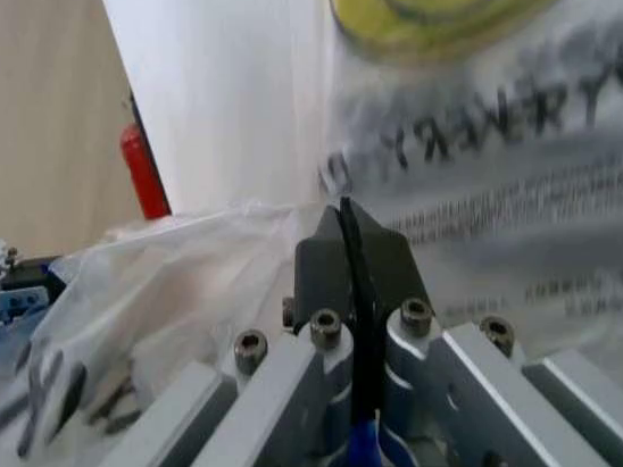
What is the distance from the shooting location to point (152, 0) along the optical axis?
55.2 centimetres

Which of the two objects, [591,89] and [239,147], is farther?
[239,147]

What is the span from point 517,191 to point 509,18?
49mm

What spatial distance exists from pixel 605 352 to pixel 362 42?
0.135 metres

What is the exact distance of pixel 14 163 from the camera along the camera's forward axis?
1.674 meters

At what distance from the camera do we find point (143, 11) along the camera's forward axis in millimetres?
595

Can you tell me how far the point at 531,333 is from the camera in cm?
15.5

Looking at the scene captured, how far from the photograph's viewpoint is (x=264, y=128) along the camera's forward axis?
0.414 meters

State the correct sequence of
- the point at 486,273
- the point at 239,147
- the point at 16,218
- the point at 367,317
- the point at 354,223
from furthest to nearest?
the point at 16,218, the point at 239,147, the point at 486,273, the point at 354,223, the point at 367,317

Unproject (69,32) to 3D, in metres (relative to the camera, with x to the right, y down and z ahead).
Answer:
(-1.212, -0.757, 1.781)

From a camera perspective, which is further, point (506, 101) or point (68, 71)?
point (68, 71)

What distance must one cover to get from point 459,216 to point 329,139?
0.068 meters

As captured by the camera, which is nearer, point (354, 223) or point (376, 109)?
point (354, 223)

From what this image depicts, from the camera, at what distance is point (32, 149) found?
1717 mm

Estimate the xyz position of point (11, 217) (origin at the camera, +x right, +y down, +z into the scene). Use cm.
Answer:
(-141.0, -5.6, 168.1)

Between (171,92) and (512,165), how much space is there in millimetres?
584

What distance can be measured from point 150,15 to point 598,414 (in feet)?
2.167

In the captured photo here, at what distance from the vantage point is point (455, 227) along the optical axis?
0.158 metres

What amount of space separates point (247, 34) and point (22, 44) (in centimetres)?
190.6

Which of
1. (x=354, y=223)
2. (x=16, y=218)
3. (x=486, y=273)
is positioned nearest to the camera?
(x=354, y=223)

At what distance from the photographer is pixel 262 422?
6.3 centimetres

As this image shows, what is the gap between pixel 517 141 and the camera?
0.141 m

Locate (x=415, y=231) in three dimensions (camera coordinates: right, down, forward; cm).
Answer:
(4.6, -0.1, 16.5)
